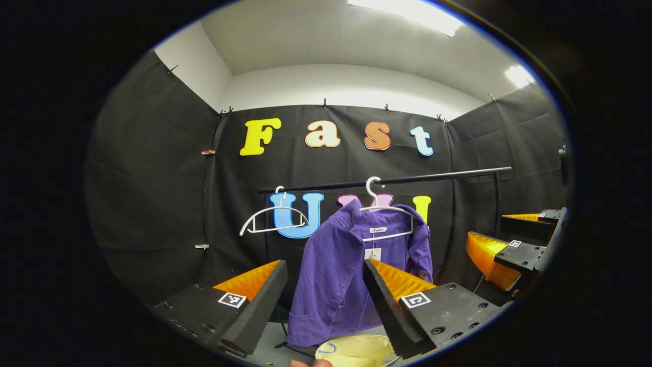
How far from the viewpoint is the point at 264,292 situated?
81 mm

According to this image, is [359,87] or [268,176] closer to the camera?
[268,176]

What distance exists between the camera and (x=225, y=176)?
0.957 meters

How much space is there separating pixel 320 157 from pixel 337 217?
719mm

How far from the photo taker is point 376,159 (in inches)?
40.60

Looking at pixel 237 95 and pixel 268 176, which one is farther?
pixel 237 95

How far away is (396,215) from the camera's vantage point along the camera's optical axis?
0.454m

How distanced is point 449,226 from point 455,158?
581 millimetres

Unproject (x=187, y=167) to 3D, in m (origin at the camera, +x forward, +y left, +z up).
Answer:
(0.745, 0.877, 0.135)

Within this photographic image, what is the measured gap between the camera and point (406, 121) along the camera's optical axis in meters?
1.079

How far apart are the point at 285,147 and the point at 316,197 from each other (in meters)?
0.439

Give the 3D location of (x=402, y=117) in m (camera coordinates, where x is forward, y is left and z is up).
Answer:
(1.090, -0.614, 0.623)

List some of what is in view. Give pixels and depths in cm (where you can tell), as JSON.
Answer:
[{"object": "purple ribbed shirt", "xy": [346, 265], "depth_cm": 36.5}, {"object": "pale yellow laundry hamper", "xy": [356, 351]}, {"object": "black rail", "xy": [407, 179], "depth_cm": 39.8}, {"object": "white hanger", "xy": [378, 206]}]

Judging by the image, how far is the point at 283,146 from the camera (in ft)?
3.423

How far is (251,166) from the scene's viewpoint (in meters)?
0.996

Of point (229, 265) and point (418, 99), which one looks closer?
point (229, 265)

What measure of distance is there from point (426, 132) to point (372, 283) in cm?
132.1

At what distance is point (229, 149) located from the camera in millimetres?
1005
